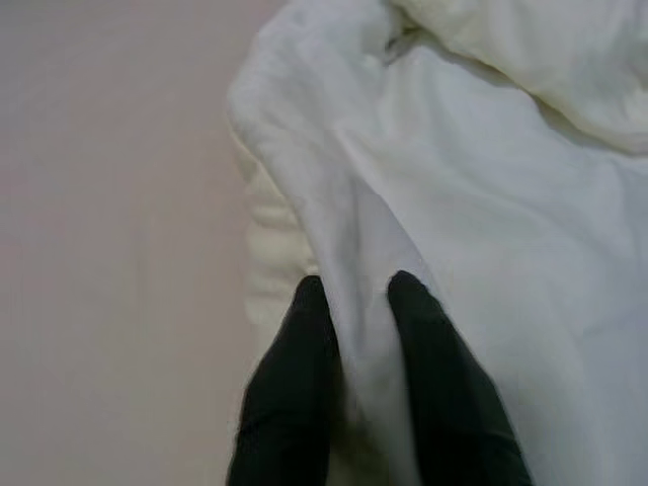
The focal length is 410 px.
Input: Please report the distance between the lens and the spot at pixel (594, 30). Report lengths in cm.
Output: ~17.7 centimetres
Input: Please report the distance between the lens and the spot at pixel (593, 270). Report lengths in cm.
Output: ~12.5 centimetres
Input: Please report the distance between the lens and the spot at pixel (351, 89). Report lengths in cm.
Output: ~18.4 centimetres
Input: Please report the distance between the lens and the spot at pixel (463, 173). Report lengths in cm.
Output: ~15.4 centimetres
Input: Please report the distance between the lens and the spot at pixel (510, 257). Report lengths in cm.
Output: ~12.7 centimetres
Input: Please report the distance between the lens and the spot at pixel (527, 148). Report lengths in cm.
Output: ~16.3 centimetres
